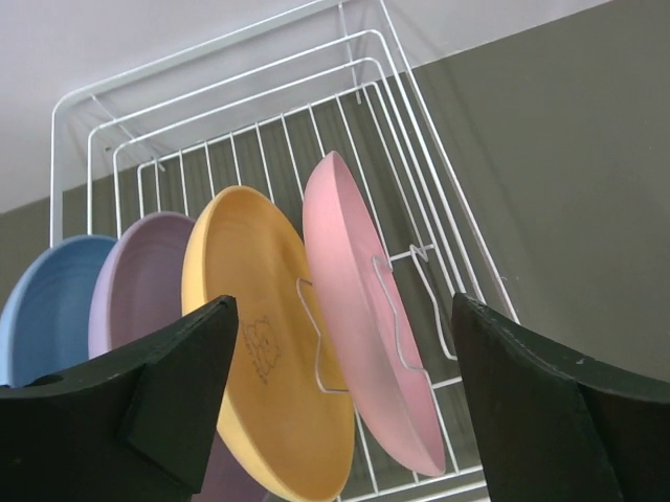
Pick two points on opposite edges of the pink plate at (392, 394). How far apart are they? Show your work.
True span ≈ 15.9 cm
Opposite edges: (315, 168), (416, 471)
Span in the image = √((416 − 315)² + (471 − 168)²) = 319 px
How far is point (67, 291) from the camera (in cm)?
26.4
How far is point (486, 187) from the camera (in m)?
0.379
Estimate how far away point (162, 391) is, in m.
0.091
